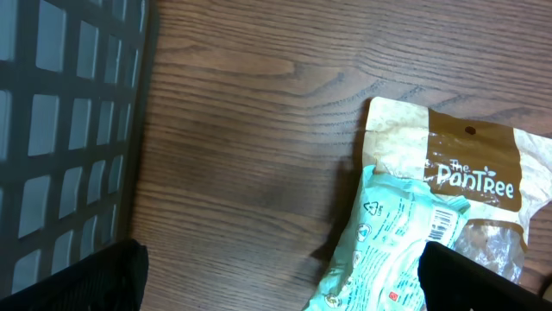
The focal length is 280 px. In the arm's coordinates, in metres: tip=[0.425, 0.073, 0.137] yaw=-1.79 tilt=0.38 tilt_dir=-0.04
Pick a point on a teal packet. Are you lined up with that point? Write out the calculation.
Teal packet: at (403, 218)
Where the gripper would land: (287, 181)
Gap right in the image ≈ 0.077 m
Gap up in the image ≈ -0.013 m
Image right, in the arm's axes = (cos(yaw), sin(yaw)) = (cos(-1.79), sin(-1.79)) = (-0.217, -0.976)
Image up, in the arm's axes = (-sin(yaw), cos(yaw)) = (0.976, -0.217)
Move = gap right * image right + gap up * image up = 0.077 * (-0.217, -0.976) + (-0.013) * (0.976, -0.217) = (-0.029, -0.072) m
New position = tip + move = (0.425, 0.073) + (-0.029, -0.072) = (0.396, 0.001) m
Length of the move = sqrt((-0.029)^2 + (-0.072)^2) = 0.078 m
Lined up (within 0.02 m)? 0.078 >= 0.02, so no
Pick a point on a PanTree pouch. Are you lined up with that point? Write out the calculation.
PanTree pouch: at (479, 160)
Where the gripper would land: (287, 181)
Gap right in the image ≈ 0.136 m
Gap up in the image ≈ 0.024 m
Image right, in the arm's axes = (cos(yaw), sin(yaw)) = (cos(-1.79), sin(-1.79)) = (-0.217, -0.976)
Image up, in the arm's axes = (-sin(yaw), cos(yaw)) = (0.976, -0.217)
Move = gap right * image right + gap up * image up = 0.136 * (-0.217, -0.976) + 0.024 * (0.976, -0.217) = (-0.006, -0.138) m
New position = tip + move = (0.425, 0.073) + (-0.006, -0.138) = (0.419, -0.065) m
Length of the move = sqrt((-0.006)^2 + (-0.138)^2) = 0.138 m
Lined up (within 0.02 m)? 0.138 >= 0.02, so no
